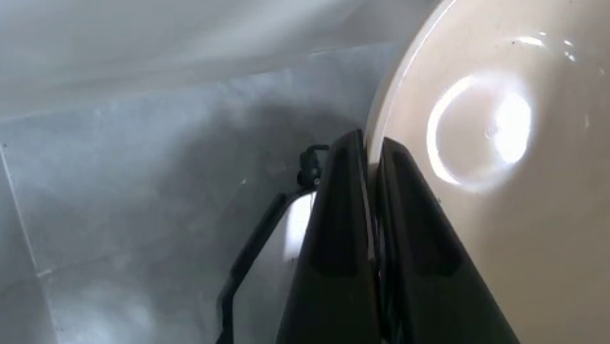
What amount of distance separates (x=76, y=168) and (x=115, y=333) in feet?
0.875

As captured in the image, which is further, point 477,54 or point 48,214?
point 48,214

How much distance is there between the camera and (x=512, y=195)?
171 mm

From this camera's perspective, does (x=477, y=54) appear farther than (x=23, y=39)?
No

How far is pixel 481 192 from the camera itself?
169mm

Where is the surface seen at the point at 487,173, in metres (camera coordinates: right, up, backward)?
(0.077, -0.001, -0.169)

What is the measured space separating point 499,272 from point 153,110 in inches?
24.11

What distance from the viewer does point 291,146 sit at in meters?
0.750

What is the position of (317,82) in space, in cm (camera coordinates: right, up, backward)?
(2.5, 16.1, -75.1)

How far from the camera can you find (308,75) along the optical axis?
2.438 ft

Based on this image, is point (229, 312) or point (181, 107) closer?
point (229, 312)

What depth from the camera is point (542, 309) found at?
15.5cm

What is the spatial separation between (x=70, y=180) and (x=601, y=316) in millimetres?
674

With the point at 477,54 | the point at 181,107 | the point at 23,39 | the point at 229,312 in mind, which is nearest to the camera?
the point at 477,54

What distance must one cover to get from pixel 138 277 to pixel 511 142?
0.653m

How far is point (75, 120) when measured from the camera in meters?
0.640

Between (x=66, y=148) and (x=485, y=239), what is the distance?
634 millimetres

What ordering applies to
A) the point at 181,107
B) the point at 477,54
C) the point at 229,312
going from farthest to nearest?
the point at 181,107 → the point at 229,312 → the point at 477,54

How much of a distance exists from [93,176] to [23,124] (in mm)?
114

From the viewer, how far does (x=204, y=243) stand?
2.357 feet

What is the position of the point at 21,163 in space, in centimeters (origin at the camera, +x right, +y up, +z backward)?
(-39.9, 1.2, -62.0)

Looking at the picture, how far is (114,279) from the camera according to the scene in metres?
0.677

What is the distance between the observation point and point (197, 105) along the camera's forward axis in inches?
27.30
